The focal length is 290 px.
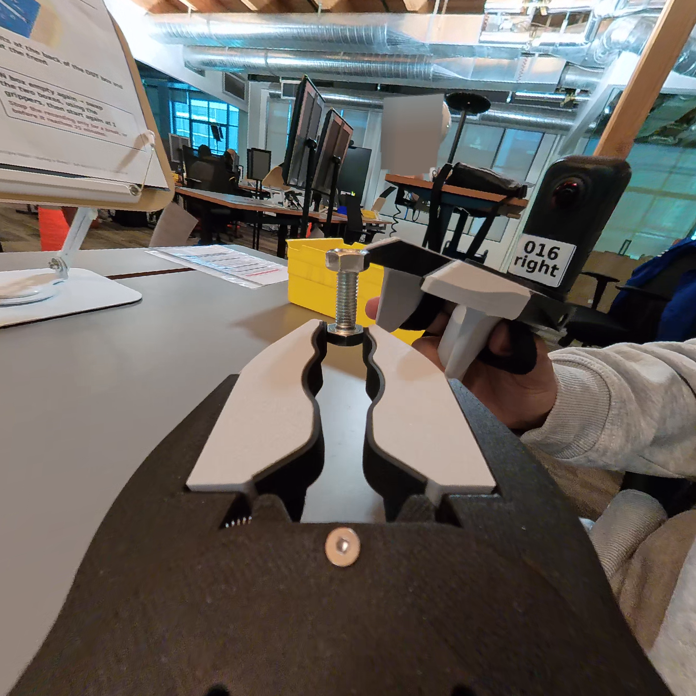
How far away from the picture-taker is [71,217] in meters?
3.401

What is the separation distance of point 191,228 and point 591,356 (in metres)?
2.990

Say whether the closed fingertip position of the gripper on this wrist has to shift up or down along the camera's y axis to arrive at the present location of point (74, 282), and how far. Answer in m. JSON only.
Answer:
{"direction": "up", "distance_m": 0.082}

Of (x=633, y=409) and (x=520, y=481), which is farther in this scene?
(x=633, y=409)

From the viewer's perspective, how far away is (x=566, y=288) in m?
0.209

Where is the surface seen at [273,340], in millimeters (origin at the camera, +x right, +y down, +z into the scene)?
(-97, -9, 380)

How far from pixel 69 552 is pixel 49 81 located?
413mm

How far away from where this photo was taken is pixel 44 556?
0.458 ft

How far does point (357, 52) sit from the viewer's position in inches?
165.03

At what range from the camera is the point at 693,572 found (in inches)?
6.36

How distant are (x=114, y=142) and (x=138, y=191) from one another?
0.179 ft

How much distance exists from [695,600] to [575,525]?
0.629 ft

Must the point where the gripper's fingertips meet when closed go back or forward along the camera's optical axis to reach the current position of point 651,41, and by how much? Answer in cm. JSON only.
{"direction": "forward", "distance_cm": 172.6}

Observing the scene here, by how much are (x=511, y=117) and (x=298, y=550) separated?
21.980 ft

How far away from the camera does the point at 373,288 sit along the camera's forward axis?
0.431 m

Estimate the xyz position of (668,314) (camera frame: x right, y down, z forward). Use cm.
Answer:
(170.6, -17.8, 155.3)

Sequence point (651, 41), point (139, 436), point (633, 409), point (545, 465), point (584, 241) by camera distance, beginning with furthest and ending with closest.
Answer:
point (651, 41) → point (545, 465) → point (633, 409) → point (139, 436) → point (584, 241)

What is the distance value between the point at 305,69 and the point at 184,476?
690.1 centimetres

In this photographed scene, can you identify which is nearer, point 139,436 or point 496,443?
point 496,443

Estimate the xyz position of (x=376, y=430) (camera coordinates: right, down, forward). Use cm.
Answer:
(0.7, 2.1, 7.6)

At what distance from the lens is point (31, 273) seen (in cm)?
39.9

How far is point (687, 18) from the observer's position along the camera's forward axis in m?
1.755

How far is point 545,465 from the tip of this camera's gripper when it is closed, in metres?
1.588

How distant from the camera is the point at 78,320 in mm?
329

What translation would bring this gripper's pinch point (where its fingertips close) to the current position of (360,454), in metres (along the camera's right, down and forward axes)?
(0.011, 0.096, 0.093)

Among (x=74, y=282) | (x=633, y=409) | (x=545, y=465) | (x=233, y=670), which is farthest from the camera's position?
(x=545, y=465)

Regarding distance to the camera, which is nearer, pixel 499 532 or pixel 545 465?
pixel 499 532
